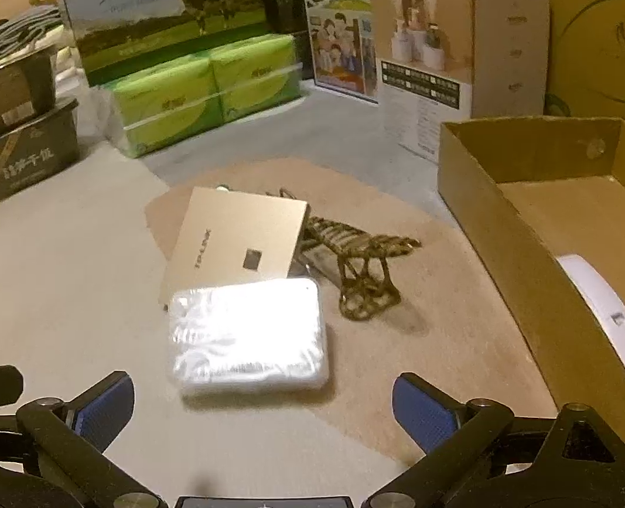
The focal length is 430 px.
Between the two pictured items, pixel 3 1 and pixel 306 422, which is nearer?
pixel 306 422

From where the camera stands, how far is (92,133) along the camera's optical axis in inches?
24.29

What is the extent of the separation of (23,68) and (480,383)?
579 millimetres

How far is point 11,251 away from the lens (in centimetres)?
36.9

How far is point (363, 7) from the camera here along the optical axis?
0.49 meters

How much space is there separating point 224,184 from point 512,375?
1.030 ft

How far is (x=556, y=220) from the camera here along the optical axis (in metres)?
0.33

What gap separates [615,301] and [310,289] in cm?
19.7

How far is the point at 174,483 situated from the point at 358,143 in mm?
382

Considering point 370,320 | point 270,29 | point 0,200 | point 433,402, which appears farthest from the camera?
point 270,29

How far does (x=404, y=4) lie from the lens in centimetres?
35.3

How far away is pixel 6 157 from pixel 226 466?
493 millimetres

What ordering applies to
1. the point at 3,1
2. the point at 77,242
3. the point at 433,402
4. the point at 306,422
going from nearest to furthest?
the point at 433,402 < the point at 306,422 < the point at 77,242 < the point at 3,1

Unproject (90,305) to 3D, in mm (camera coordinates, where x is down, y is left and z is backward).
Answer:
(38, 165, -297)

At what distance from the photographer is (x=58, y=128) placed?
0.49 m

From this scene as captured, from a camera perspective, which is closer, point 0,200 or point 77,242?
point 77,242

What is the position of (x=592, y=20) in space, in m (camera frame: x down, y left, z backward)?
(-0.225, -0.278, -0.316)

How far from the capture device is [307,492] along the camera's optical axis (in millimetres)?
183

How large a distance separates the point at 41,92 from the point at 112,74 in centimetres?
10.1

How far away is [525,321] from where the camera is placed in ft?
0.78

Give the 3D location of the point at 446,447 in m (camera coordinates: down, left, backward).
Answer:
(0.035, -0.025, -0.073)

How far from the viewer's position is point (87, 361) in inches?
10.01

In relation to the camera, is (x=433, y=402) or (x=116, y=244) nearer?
(x=433, y=402)
